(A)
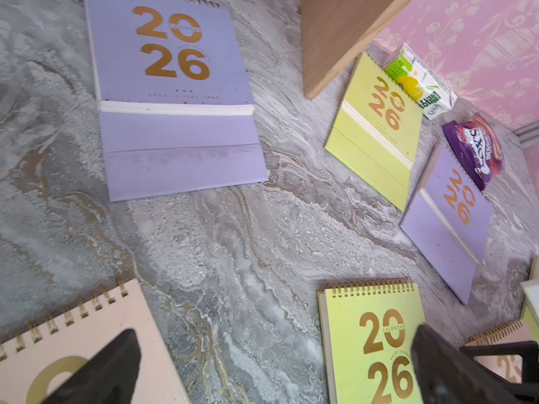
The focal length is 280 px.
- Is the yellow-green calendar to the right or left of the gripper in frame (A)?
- Right
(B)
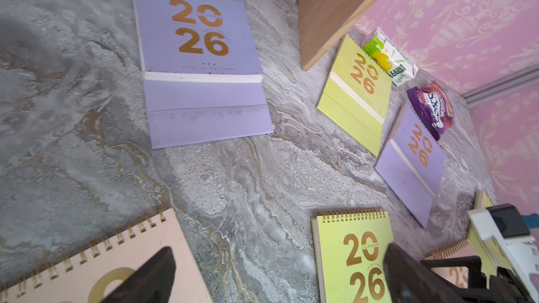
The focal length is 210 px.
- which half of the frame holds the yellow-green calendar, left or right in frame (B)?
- Right
